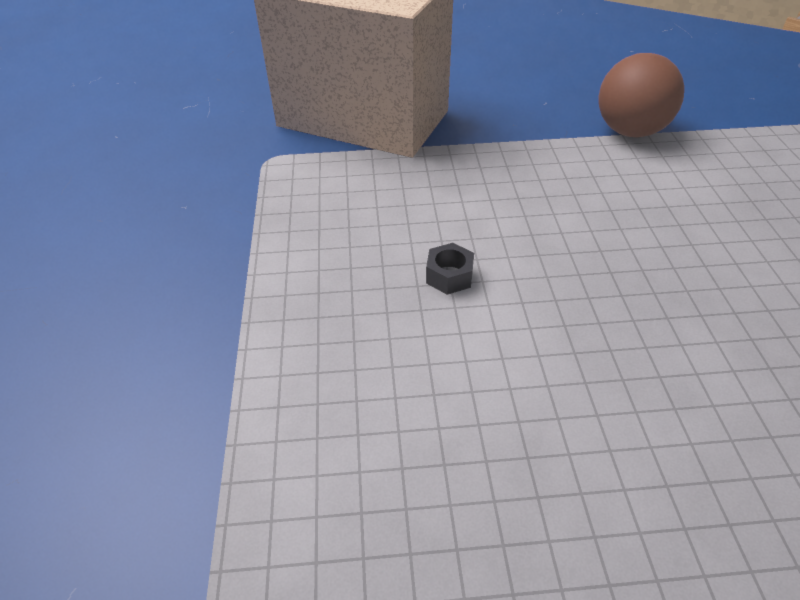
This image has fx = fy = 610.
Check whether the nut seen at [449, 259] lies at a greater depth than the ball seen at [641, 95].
Nope
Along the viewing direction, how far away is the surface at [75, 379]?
About 22.8 centimetres
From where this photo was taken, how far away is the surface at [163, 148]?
About 33.7 centimetres
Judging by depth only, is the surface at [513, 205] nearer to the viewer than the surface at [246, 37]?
Yep
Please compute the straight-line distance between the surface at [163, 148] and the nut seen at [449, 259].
About 18.1 centimetres
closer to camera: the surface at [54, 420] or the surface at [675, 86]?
The surface at [54, 420]
